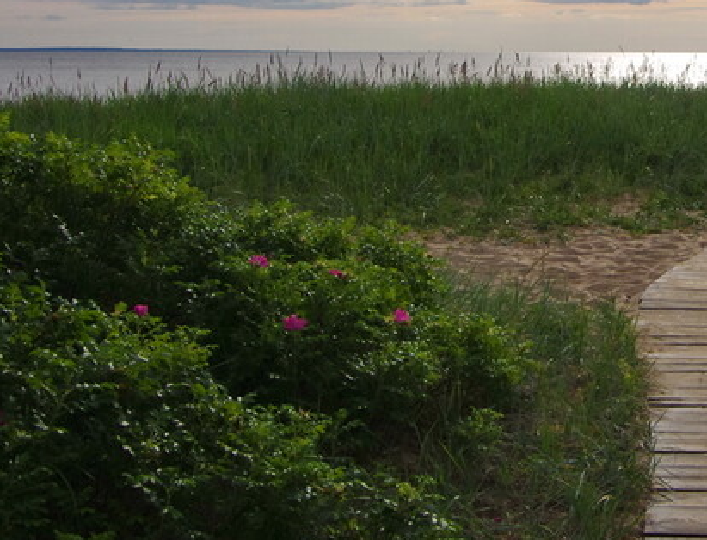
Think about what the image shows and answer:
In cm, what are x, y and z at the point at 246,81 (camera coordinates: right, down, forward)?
(-122, -218, 1267)

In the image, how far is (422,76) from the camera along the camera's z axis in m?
13.0

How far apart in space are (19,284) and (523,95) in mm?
8763

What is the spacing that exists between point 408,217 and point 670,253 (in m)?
2.21

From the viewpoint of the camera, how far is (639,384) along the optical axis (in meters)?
4.50

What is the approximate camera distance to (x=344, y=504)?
115 inches

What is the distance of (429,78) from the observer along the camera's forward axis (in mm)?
12980

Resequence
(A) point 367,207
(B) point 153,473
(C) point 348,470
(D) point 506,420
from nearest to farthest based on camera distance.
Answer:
(B) point 153,473
(C) point 348,470
(D) point 506,420
(A) point 367,207

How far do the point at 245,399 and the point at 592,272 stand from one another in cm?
417

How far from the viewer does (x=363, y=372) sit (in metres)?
3.84

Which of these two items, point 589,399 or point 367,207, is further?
point 367,207

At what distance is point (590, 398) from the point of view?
4299 millimetres

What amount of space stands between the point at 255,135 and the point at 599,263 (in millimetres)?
4276

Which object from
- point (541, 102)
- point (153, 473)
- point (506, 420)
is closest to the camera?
point (153, 473)

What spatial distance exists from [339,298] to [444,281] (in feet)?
4.83

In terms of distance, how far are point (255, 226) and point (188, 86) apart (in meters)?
8.23

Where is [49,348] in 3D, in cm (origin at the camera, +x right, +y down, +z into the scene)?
(-82, 21, 312)

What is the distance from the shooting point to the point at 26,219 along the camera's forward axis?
4.23m

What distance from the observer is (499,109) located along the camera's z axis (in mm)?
11233

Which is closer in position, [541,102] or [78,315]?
[78,315]

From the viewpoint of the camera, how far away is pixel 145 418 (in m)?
3.01

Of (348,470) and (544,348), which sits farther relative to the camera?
(544,348)

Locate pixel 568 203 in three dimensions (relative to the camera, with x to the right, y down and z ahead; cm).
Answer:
(184, -56, 917)
